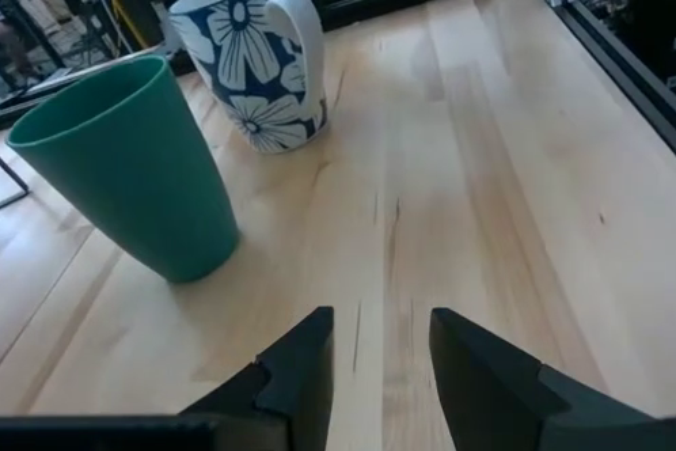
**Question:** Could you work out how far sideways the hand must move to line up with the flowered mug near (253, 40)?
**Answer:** Left by 6.4 cm.

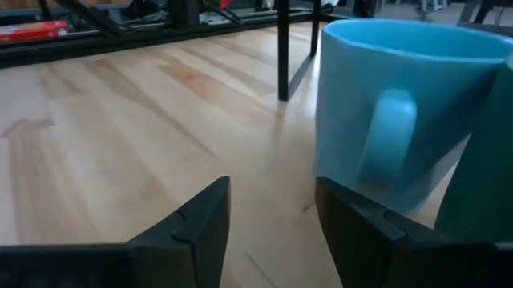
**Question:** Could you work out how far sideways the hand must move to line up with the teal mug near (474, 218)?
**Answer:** Right by 6.7 cm.

